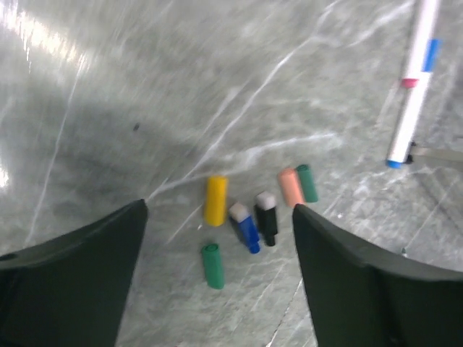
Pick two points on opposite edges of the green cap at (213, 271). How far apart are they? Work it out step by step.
Physical span ≈ 3.3 cm
Edge pixels: (209, 244), (217, 289)
Apparent span = sqrt((217 - 209)^2 + (289 - 244)^2) = 46 px
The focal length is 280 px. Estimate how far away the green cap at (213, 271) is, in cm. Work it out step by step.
Distance = focal length * physical span / apparent span = 280 * 3.3 / 46 = 20.1 cm
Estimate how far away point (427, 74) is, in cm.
25.9
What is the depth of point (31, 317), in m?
0.067
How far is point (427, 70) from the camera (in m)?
0.257
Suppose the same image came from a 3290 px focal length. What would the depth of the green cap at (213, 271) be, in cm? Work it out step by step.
Distance = focal length * physical span / apparent span = 3290 * 3.3 / 46 = 236.0 cm
